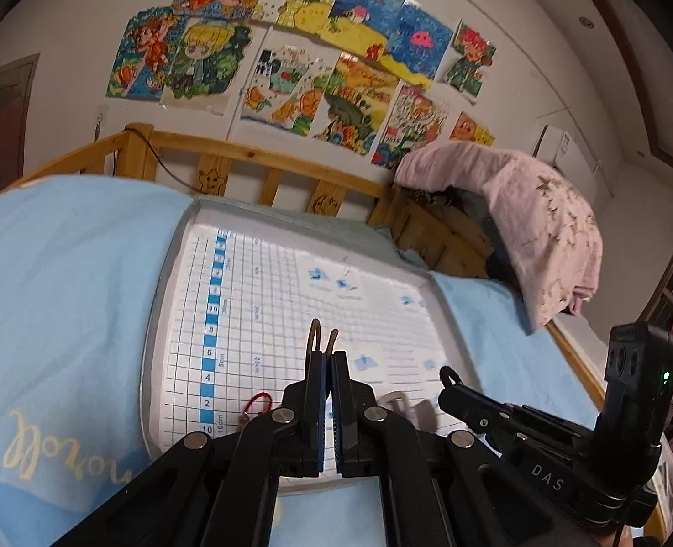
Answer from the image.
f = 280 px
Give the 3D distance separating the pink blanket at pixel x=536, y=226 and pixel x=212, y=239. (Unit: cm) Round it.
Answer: 66
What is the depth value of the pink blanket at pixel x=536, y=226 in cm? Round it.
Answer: 53
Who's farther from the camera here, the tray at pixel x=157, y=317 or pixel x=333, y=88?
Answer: pixel x=333, y=88
